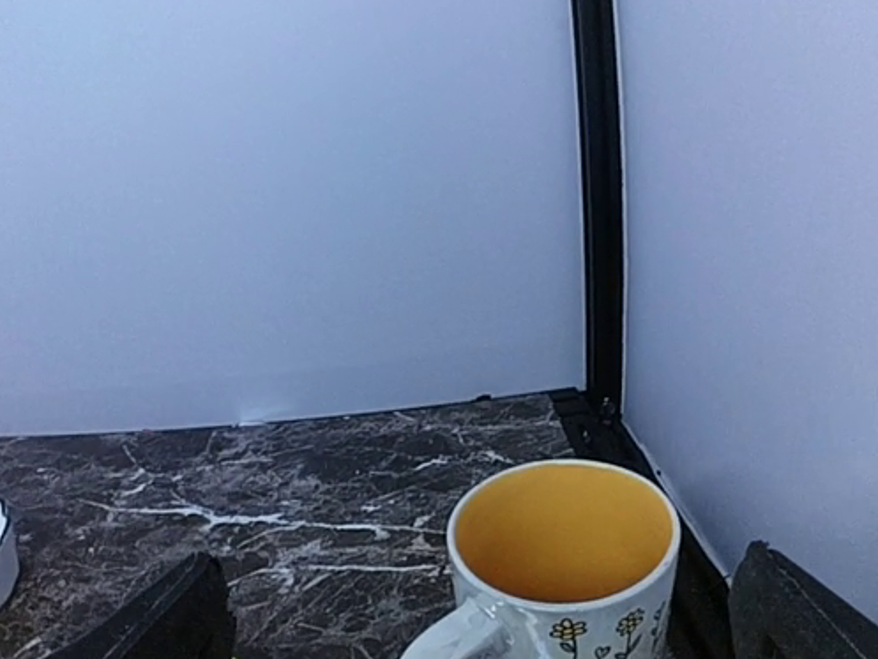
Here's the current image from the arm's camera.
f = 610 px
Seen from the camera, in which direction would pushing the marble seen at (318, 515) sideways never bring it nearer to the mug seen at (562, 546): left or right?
left
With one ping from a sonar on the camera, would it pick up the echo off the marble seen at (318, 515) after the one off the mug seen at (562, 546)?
yes
